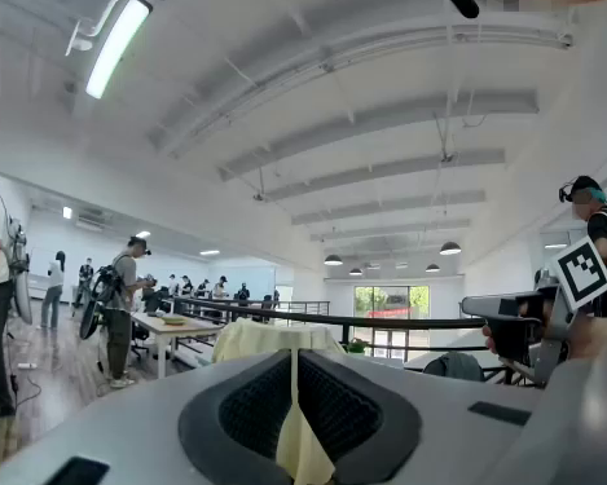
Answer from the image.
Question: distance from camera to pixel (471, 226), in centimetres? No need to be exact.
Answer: I'd say 523 cm.

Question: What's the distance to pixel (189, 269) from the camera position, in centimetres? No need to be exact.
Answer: Estimated at 550 cm.

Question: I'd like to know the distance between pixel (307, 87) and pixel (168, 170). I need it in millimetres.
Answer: It's about 2698 mm.

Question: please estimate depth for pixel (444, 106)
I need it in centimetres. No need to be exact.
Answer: Maybe 217 cm.

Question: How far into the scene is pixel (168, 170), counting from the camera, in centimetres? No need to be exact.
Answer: Around 301 cm.

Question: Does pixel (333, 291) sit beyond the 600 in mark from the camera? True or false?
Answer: False.

